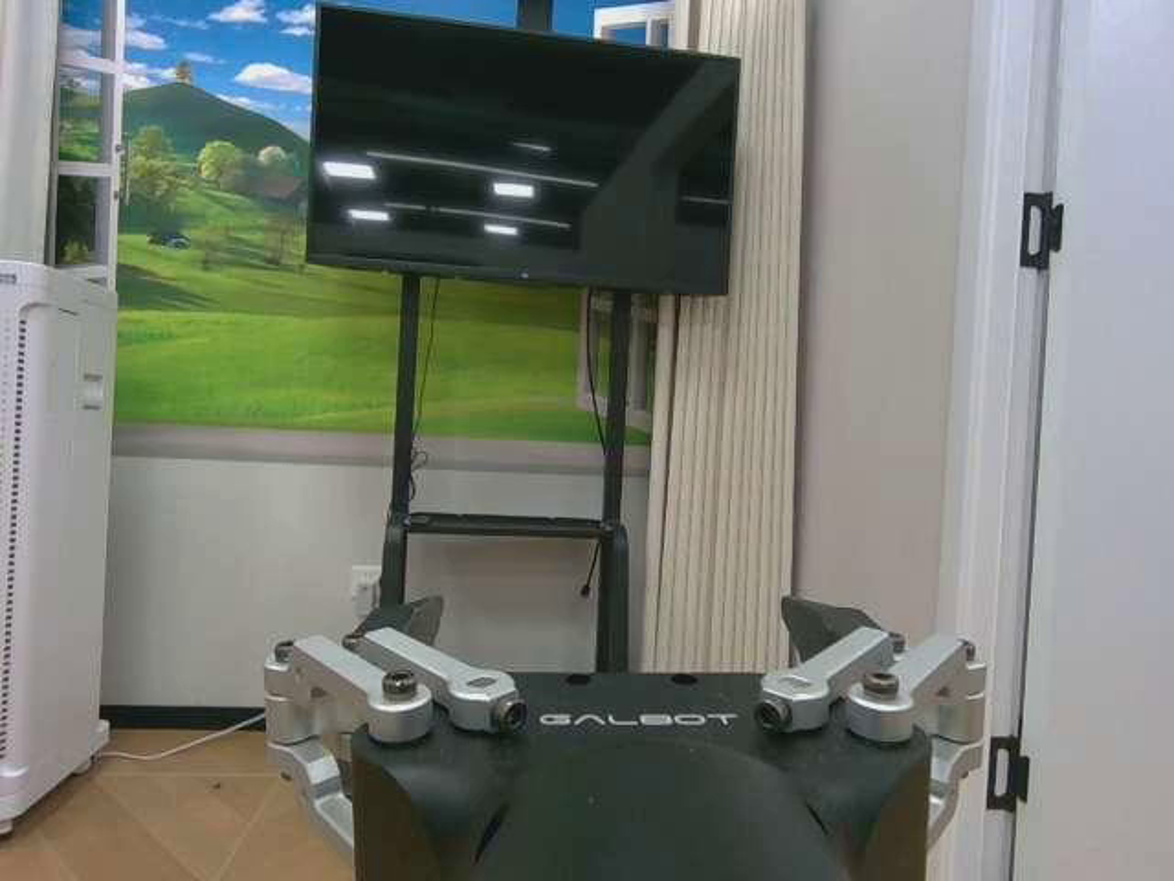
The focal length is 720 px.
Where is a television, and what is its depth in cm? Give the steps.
Position in the image: (523, 155)
Endpoints: (313, 136), (730, 169)
Span in pixels = sqrt((730 - 313)^2 + (169 - 136)^2) = 418 px
Real span ≈ 94.0 cm
Depth = focal length * real span / span in pixels = 720 * 94.0 / 418 = 161.9 cm
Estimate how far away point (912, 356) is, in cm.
139.0
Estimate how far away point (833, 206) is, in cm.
172.5
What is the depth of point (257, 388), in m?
1.82
